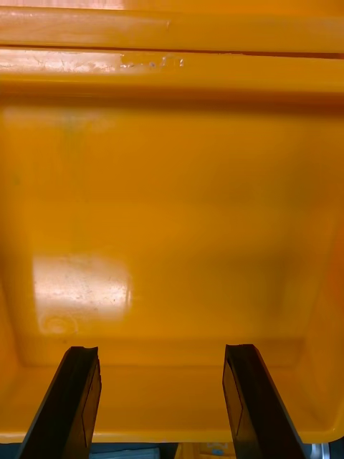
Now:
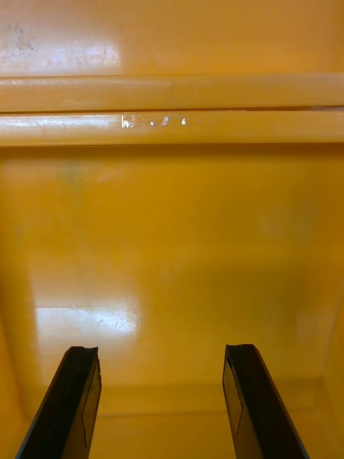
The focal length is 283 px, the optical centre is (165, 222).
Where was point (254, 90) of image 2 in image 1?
[253, 33]
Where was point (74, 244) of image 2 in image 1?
[71, 196]
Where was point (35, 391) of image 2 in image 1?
[31, 341]
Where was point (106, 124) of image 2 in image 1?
[105, 62]
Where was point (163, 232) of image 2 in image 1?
[159, 188]
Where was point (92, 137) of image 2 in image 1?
[90, 75]
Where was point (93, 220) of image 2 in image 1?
[90, 173]
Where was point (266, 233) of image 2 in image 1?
[259, 193]
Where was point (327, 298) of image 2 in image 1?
[315, 262]
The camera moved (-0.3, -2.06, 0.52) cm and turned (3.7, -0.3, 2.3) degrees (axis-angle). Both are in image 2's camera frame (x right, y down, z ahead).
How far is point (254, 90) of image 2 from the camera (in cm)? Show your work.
Match in image 1: (253, 33)
Lens distortion: small
Without the rotation = (253, 33) rotated by (-3.7, 0.3, -2.3) degrees = (244, 55)
Disparity in y = 55 - 90 = -35 px
Pixels from centre = 55 - 222 = -167 px
Depth = (focal length * move down - pixels from centre * move ahead) / disparity = (283 * (-2.06) - (-167) * 0.52) / (-35) = (-582.98 - (-86.84)) / (-35) = -496.14 / (-35) = 14.2 cm
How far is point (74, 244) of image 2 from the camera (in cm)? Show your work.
Match in image 1: (71, 196)
Lens distortion: small
Without the rotation = (71, 196) rotated by (-3.7, 0.3, -2.3) degrees = (72, 218)
Disparity in y = 218 - 244 = -26 px
Pixels from centre = 218 - 222 = -4 px
Depth = (focal length * move down - pixels from centre * move ahead) / disparity = (283 * (-2.06) - (-4) * 0.52) / (-26) = (-582.98 - (-2.08)) / (-26) = -580.9 / (-26) = 22.3 cm
